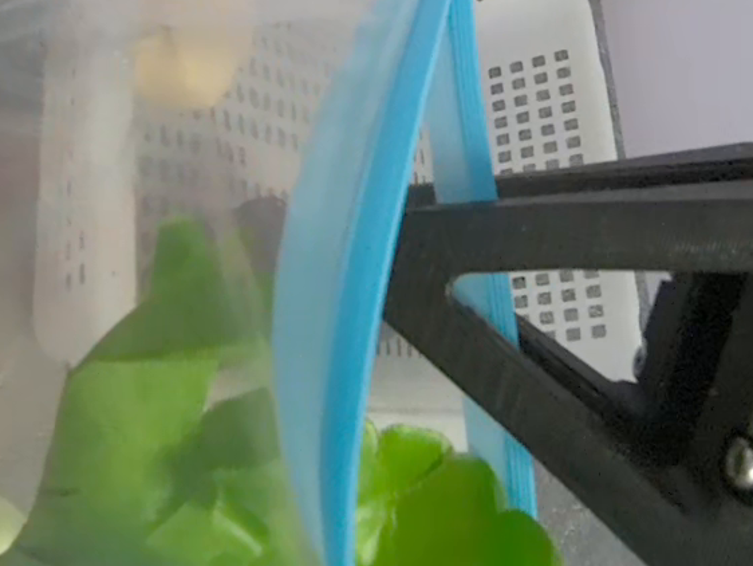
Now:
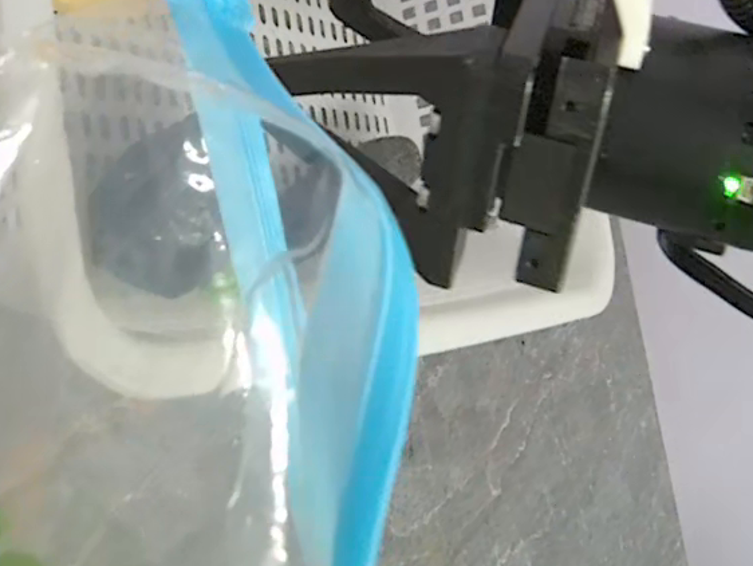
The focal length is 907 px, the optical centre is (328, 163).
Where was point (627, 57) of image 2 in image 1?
moved
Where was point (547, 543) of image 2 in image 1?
out of view
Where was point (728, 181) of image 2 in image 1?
moved
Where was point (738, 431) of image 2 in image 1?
out of view
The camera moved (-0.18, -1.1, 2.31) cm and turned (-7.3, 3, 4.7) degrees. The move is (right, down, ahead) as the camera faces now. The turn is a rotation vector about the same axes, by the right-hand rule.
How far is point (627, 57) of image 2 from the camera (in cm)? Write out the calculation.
In image 1: it moved, so can't triangulate
Depth by eye ≈ 23.2 cm
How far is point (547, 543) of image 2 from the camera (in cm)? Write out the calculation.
In image 1: out of view, so can't triangulate
Depth by eye ≈ 57.1 cm
